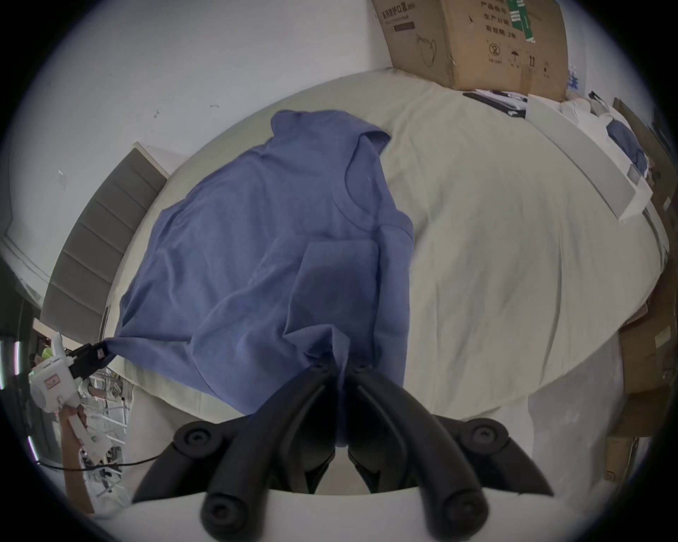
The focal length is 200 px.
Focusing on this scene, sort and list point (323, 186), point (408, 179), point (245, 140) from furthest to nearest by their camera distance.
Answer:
point (245, 140), point (323, 186), point (408, 179)

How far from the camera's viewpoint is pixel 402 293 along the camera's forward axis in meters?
0.138

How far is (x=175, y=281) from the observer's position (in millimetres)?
238

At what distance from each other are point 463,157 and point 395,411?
27.6 centimetres

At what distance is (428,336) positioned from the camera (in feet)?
0.430

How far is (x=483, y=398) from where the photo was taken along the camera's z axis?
9.8cm

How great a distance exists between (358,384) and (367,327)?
6.1 centimetres

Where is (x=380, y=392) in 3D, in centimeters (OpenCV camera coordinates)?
(1.6, 4.7, 6.8)

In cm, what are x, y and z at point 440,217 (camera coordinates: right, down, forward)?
(9.6, -5.1, 17.0)

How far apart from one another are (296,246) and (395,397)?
154 millimetres

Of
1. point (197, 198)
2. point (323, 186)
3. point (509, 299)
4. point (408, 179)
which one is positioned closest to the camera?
point (509, 299)

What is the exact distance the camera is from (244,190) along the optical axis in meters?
0.283

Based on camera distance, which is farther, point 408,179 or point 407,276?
point 408,179

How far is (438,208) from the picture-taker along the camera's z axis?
176mm

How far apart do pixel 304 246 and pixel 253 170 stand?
23.0cm

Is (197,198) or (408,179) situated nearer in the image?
(408,179)

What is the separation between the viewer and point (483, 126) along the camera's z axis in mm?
218

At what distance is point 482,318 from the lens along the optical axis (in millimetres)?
122

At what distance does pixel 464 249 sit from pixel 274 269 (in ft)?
0.551

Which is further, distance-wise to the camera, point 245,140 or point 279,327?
point 245,140

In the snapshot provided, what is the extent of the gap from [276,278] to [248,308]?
3.9 cm

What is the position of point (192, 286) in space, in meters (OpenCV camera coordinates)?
(-0.198, 0.020, 0.225)

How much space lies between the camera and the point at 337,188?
0.728 feet
